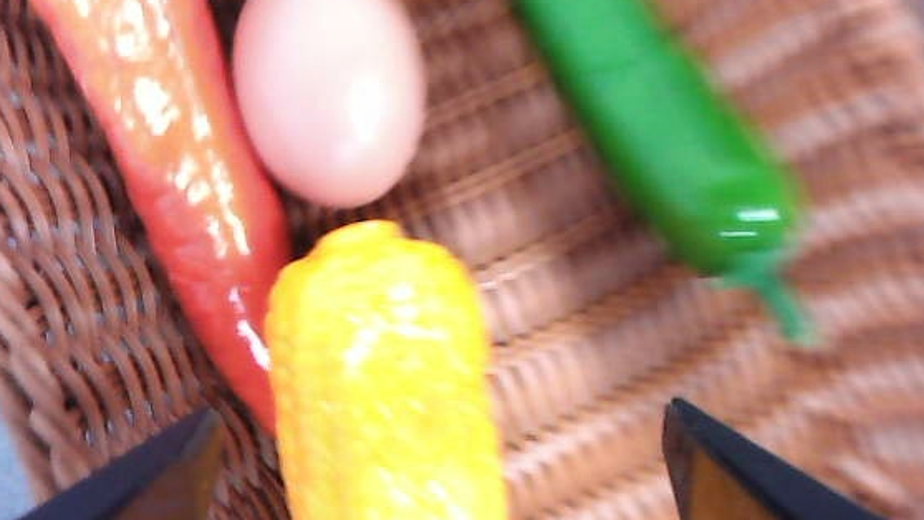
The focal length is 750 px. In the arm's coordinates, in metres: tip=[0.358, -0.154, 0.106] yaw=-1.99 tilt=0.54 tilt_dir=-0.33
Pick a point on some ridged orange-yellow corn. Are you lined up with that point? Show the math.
Ridged orange-yellow corn: at (385, 441)
Where the gripper would land: (456, 416)
Error right in the picture ~ -0.014 m
Error up in the picture ~ -0.004 m
Picture right, in the arm's axes = (cos(yaw), sin(yaw)) = (cos(-1.99), sin(-1.99)) = (-0.407, -0.913)
Picture up, in the arm's axes = (-sin(yaw), cos(yaw)) = (0.913, -0.407)
Move = error right * picture right + error up * picture up = -0.014 * (-0.407, -0.913) + (-0.004) * (0.913, -0.407) = (0.002, 0.014) m
Goal = tip + move = (0.358, -0.154) + (0.002, 0.014) = (0.360, -0.140) m
Length of the move = sqrt(0.002**2 + 0.014**2) = 0.014 m
Lined up (within 0.02 m)? 0.014 < 0.02, so yes
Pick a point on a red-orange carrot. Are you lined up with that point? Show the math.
Red-orange carrot: at (151, 126)
Where the gripper would land: (456, 416)
Error right in the picture ~ -0.066 m
Error up in the picture ~ 0.062 m
Picture right, in the arm's axes = (cos(yaw), sin(yaw)) = (cos(-1.99), sin(-1.99)) = (-0.407, -0.913)
Picture up, in the arm's axes = (-sin(yaw), cos(yaw)) = (0.913, -0.407)
Move = error right * picture right + error up * picture up = -0.066 * (-0.407, -0.913) + 0.062 * (0.913, -0.407) = (0.083, 0.035) m
Goal = tip + move = (0.358, -0.154) + (0.083, 0.035) = (0.441, -0.119) m
Length of the move = sqrt(0.083**2 + 0.035**2) = 0.090 m
Lined up (within 0.02 m)? 0.090 >= 0.02, so no
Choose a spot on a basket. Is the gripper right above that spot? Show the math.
Basket: at (600, 340)
Where the gripper would land: (456, 416)
Error right in the picture ~ 0.036 m
Error up in the picture ~ 0.017 m
Picture right, in the arm's axes = (cos(yaw), sin(yaw)) = (cos(-1.99), sin(-1.99)) = (-0.407, -0.913)
Picture up, in the arm's axes = (-sin(yaw), cos(yaw)) = (0.913, -0.407)
Move = error right * picture right + error up * picture up = 0.036 * (-0.407, -0.913) + 0.017 * (0.913, -0.407) = (0.001, -0.040) m
Goal = tip + move = (0.358, -0.154) + (0.001, -0.040) = (0.359, -0.194) m
Length of the move = sqrt(0.001**2 + (-0.040)**2) = 0.040 m
Lined up (within 0.02 m)? 0.040 >= 0.02, so no
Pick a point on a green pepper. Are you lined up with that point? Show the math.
Green pepper: at (630, 95)
Where the gripper would land: (456, 416)
Error right in the picture ~ 0.040 m
Error up in the picture ~ 0.073 m
Picture right, in the arm's axes = (cos(yaw), sin(yaw)) = (cos(-1.99), sin(-1.99)) = (-0.407, -0.913)
Picture up, in the arm's axes = (-sin(yaw), cos(yaw)) = (0.913, -0.407)
Move = error right * picture right + error up * picture up = 0.040 * (-0.407, -0.913) + 0.073 * (0.913, -0.407) = (0.050, -0.066) m
Goal = tip + move = (0.358, -0.154) + (0.050, -0.066) = (0.408, -0.220) m
Length of the move = sqrt(0.050**2 + (-0.066)**2) = 0.083 m
Lined up (within 0.02 m)? 0.083 >= 0.02, so no
